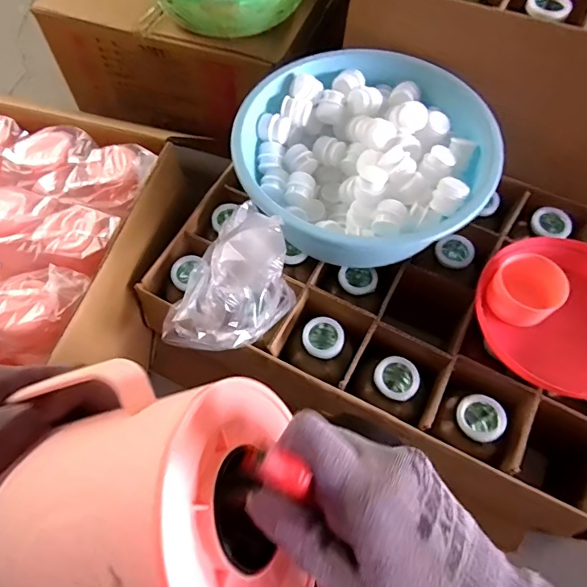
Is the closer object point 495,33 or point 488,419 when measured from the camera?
point 488,419

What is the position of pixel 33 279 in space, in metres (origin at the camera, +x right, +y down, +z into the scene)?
(-0.361, -0.020, 0.629)

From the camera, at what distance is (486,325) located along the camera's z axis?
66.6 centimetres

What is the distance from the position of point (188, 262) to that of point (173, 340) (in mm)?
155

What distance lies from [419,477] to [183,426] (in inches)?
4.16

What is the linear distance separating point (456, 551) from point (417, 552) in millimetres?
20

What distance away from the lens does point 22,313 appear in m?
0.59

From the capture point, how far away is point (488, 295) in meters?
0.68

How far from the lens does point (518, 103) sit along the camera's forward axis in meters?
0.78

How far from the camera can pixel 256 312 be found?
0.62 meters

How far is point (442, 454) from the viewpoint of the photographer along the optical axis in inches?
24.41

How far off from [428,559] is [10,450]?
0.24 metres

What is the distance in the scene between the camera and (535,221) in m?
0.77

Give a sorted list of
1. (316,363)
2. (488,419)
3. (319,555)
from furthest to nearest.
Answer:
(316,363)
(488,419)
(319,555)

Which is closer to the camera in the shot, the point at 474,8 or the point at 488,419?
the point at 488,419

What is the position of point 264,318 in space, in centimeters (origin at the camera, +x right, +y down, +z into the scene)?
(-4.0, 3.4, 64.0)

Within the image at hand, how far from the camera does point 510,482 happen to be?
2.040 feet

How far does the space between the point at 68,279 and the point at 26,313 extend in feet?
0.23

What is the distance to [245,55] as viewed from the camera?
2.930 ft

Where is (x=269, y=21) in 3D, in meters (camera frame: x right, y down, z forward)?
(-0.044, -0.492, 0.837)

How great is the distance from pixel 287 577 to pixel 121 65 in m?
1.02

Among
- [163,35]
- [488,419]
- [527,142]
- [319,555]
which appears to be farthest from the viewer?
[163,35]

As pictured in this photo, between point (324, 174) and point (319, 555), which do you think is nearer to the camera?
point (319, 555)
